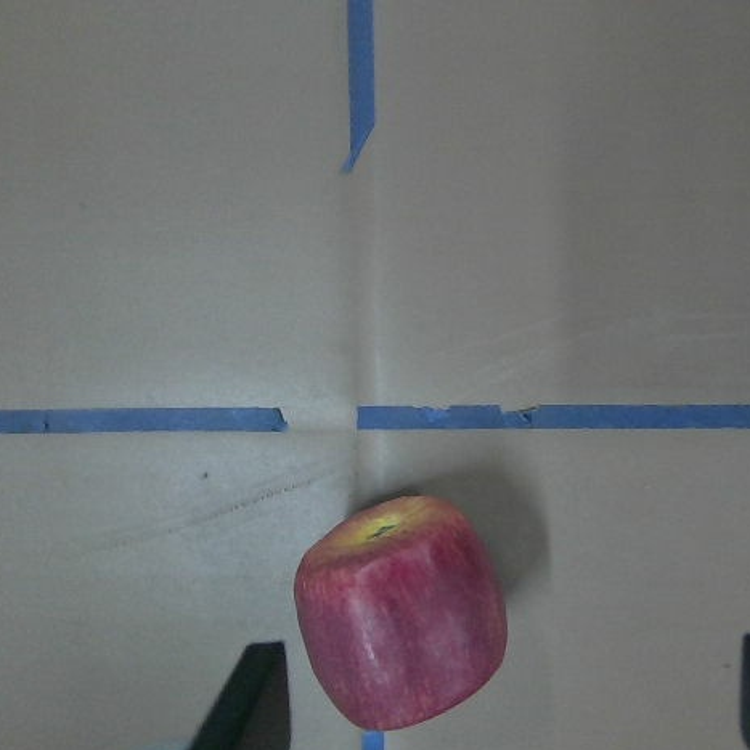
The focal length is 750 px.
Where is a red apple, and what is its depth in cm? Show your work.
Position in the image: (399, 603)
Opposite edges: (361, 511), (439, 714)
Apparent size = sqrt((439 - 361)^2 + (714 - 511)^2) = 217 px
Actual size ≈ 7.8 cm
Depth = focal length * actual size / apparent size = 750 * 7.8 / 217 = 27.0 cm
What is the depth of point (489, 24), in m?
0.287
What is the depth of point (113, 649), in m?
0.327
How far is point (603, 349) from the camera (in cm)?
30.2
